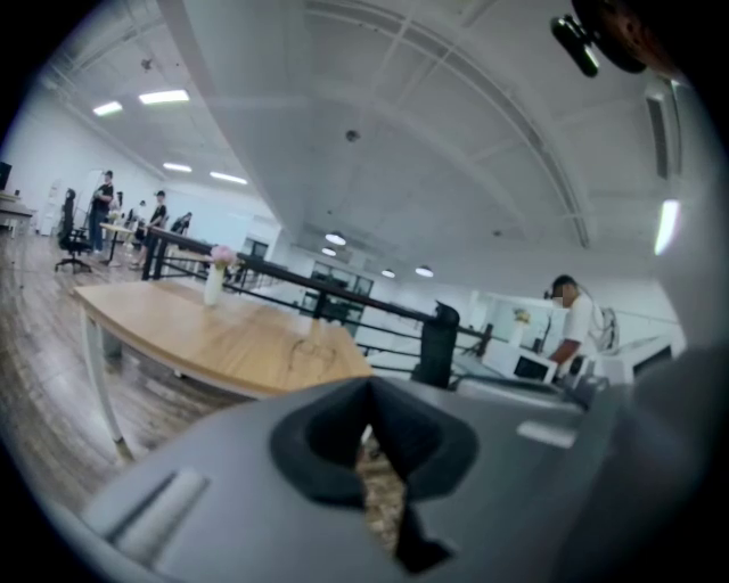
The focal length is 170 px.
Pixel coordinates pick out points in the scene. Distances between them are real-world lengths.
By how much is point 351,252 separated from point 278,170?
15.714 ft

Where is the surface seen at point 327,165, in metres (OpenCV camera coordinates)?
(-0.840, -2.710, 3.162)

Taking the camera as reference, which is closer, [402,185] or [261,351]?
[261,351]

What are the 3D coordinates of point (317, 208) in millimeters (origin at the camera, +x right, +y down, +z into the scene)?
(-1535, -2571, 4936)

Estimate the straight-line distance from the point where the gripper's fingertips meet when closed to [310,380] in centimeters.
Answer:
44.2

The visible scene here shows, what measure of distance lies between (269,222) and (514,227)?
6.825 meters

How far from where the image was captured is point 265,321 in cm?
76.9

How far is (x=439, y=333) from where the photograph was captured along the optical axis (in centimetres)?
110.0

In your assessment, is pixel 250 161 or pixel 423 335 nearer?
pixel 423 335

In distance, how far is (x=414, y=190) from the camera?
3.362 metres

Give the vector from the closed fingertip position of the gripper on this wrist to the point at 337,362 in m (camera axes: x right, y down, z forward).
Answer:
(-0.120, 0.227, 0.527)

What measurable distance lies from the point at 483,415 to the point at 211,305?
99.6 cm

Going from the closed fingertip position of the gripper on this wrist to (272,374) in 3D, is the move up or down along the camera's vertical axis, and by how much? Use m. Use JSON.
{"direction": "down", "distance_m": 0.179}

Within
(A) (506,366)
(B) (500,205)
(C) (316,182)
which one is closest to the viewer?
(A) (506,366)

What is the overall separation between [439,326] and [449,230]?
4.122 m

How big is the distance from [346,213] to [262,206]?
2.680 metres

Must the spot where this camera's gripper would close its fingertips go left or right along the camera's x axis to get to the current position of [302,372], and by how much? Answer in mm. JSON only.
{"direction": "left", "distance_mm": 205}

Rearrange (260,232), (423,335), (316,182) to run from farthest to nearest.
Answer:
(260,232), (316,182), (423,335)

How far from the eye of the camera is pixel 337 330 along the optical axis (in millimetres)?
1077

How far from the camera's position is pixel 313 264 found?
7.229 m

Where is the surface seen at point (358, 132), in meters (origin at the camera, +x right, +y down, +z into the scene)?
(-0.105, -2.010, 1.708)

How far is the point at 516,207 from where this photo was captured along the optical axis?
8.686 ft

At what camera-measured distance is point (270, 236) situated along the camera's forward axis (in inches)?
195.10

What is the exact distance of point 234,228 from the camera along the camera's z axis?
422.6 centimetres

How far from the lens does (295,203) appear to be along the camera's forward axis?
13.345 ft

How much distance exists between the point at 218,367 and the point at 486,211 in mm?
4556

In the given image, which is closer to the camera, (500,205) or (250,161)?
(250,161)
